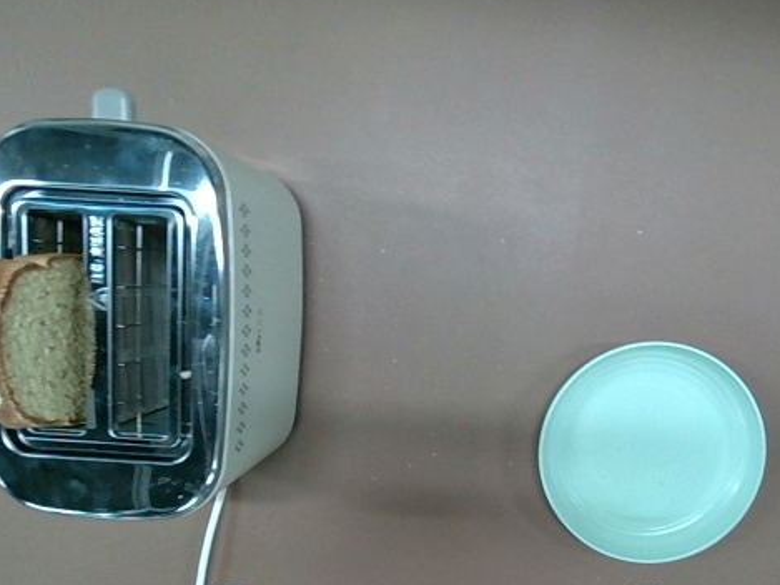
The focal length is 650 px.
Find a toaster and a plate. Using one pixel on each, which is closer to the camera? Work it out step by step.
Toaster: at (187, 235), depth ~ 38.8 cm
Plate: at (652, 434), depth ~ 57.8 cm
Compare the depths: 38.8 < 57.8
Answer: toaster
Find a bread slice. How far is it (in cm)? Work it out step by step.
Location: (32, 338)
Opposite edges: (26, 257), (37, 426)
Apparent size = sqrt((37 - 26)**2 + (426 - 257)**2) = 169 px
True size ~ 9.9 cm
Depth = focal length * true size / apparent size = 650 * 9.9 / 169 = 38.1 cm
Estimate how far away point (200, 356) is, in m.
0.397
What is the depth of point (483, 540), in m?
0.595
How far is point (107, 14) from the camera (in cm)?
54.9
